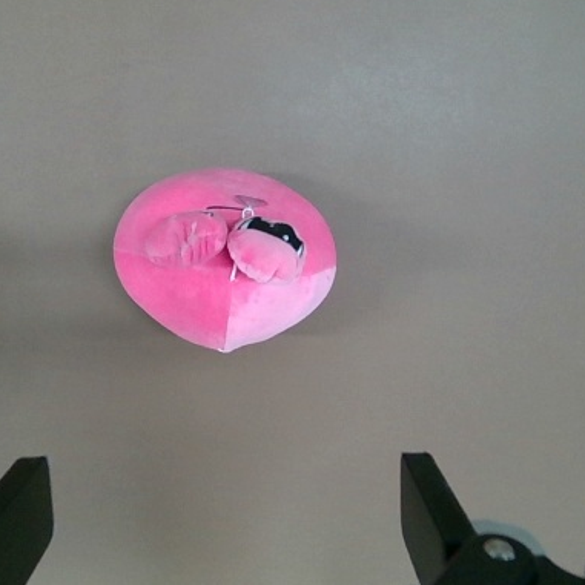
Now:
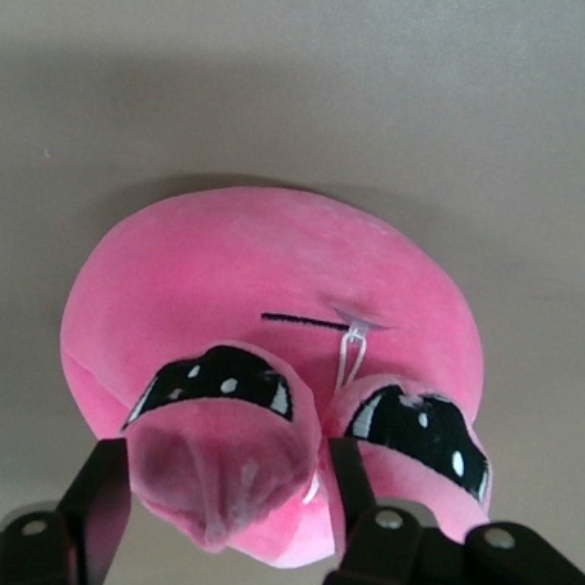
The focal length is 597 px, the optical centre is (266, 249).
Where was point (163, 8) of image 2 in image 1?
[152, 92]
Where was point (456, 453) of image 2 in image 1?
[286, 235]
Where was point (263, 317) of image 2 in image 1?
[207, 208]
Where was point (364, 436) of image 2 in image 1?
[245, 228]
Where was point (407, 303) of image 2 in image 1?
[276, 200]
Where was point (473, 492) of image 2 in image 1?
[294, 248]
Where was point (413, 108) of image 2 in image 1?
[287, 125]
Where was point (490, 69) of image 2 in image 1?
[322, 101]
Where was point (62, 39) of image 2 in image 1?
[101, 113]
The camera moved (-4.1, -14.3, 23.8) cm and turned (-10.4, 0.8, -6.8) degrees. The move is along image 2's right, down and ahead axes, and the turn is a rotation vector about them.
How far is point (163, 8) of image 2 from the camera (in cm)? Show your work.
Match in image 1: (152, 92)
Lens distortion: small
With the camera's turn undone = (152, 92) rotated by (10.4, -0.8, 6.8) degrees = (163, -46)
Shift in y = -46 - 8 = -54 px
Pixels from centre = -46 - 249 = -295 px
Depth = (focal length * move down - pixels from centre * move ahead) / shift = (597 * (-14.3) - (-295) * 23.8) / (-54) = (-8537.1 - (-7021)) / (-54) = -1516.1 / (-54) = 28.1 cm
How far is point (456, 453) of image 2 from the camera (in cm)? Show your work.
Match in image 1: (286, 235)
Lens distortion: small
With the camera's turn undone = (286, 235) rotated by (10.4, -0.8, 6.8) degrees = (286, 127)
Shift in y = 127 - 453 = -326 px
Pixels from centre = 127 - 249 = -122 px
Depth = (focal length * move down - pixels from centre * move ahead) / shift = (597 * (-14.3) - (-122) * 23.8) / (-326) = (-8537.1 - (-2903.6)) / (-326) = -5633.5 / (-326) = 17.3 cm
